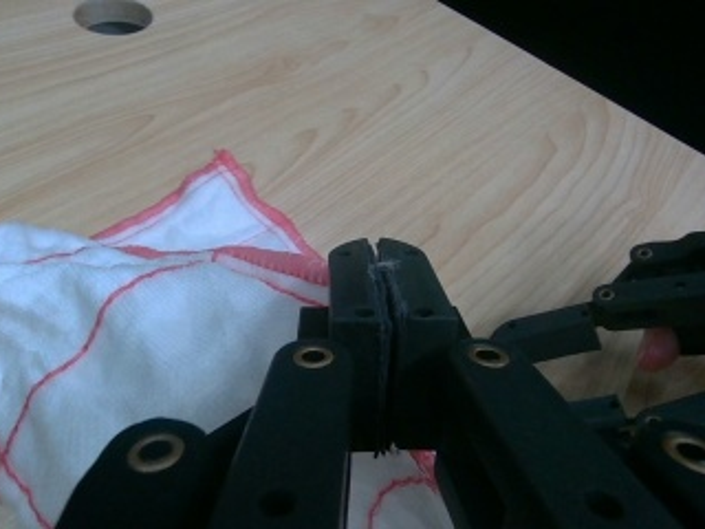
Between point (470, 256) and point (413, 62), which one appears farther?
point (413, 62)

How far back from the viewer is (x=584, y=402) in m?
0.17

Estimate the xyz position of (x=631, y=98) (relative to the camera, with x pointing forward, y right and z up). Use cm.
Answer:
(49.5, 28.1, 16.8)

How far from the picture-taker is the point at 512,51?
398 millimetres

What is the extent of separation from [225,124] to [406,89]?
0.434ft

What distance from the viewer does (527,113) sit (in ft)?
1.14

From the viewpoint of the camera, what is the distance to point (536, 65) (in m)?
0.39

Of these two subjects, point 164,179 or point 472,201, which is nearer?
point 164,179

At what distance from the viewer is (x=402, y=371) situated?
8.1cm

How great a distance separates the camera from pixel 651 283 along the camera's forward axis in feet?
0.60

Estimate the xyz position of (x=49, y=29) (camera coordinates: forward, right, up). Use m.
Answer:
(0.292, -0.193, 0.149)

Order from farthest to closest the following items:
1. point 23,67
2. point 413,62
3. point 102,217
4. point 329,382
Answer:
point 413,62
point 23,67
point 102,217
point 329,382

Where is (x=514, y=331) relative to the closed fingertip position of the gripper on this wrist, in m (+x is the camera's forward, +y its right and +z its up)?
(0.083, 0.061, -0.020)

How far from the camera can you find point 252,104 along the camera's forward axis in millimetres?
288

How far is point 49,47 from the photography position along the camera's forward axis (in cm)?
28.1

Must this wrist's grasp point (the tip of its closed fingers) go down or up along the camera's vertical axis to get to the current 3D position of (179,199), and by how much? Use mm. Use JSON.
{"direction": "up", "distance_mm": 39}

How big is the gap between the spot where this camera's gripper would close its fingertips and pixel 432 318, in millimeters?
35

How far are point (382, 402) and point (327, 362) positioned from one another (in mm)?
17

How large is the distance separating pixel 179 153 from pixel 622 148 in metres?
0.30

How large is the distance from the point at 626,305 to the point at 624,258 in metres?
0.11

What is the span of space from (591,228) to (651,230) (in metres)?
0.04

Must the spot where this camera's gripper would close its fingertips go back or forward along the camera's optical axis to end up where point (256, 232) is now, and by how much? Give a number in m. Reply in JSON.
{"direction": "forward", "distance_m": 0.112}

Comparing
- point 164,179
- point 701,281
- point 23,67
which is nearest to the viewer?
point 701,281

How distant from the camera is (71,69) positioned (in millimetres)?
274

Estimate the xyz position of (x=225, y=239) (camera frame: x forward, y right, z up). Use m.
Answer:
(0.221, -0.059, 0.012)

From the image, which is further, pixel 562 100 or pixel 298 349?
pixel 562 100

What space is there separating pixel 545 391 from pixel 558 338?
0.14 m
